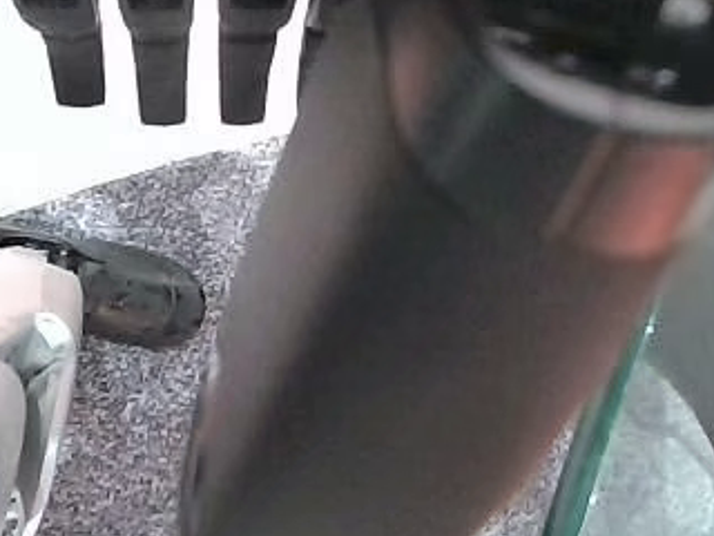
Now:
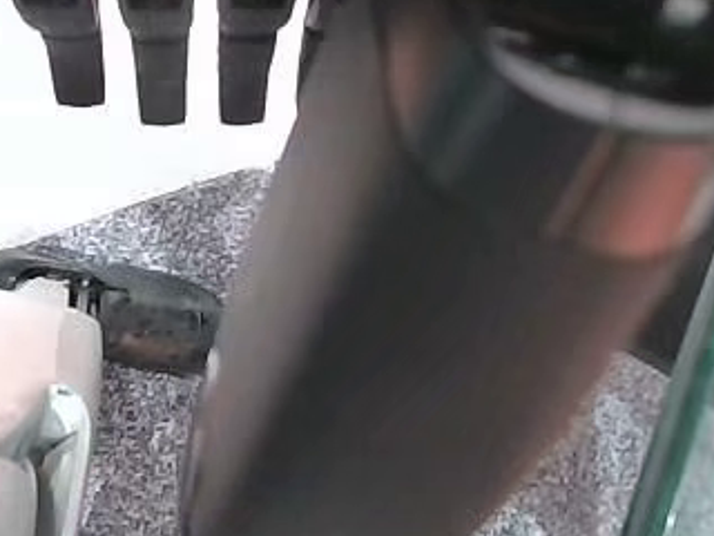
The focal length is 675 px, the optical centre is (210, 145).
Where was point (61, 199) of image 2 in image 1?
[40, 173]
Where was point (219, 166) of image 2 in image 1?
[200, 149]
